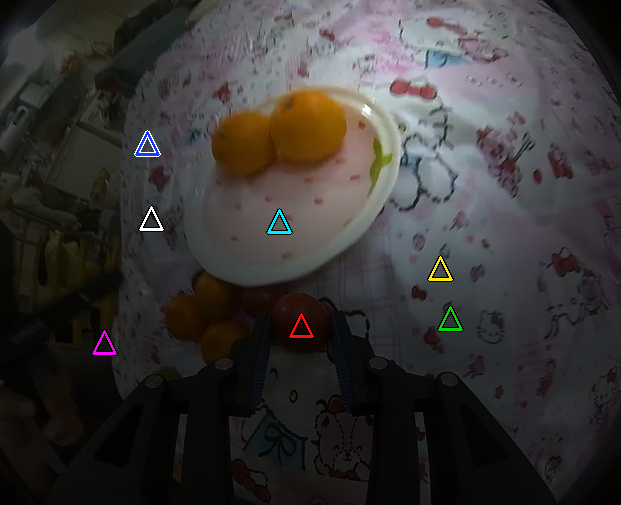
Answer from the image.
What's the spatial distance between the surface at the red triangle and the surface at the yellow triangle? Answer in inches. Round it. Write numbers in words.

Three inches

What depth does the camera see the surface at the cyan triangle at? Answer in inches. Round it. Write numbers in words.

Eight inches

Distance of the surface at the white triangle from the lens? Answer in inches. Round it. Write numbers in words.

Ten inches

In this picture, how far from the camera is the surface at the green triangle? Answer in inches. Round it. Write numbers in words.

Four inches

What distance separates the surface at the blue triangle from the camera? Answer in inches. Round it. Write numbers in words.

Fourteen inches

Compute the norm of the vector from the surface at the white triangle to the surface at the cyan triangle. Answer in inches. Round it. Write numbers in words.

Seven inches

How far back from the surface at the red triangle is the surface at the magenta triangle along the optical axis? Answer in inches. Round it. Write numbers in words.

Thirty-five inches

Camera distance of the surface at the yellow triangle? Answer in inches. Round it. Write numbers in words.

Five inches

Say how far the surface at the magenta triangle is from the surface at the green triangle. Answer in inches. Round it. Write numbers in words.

Sixty-four inches

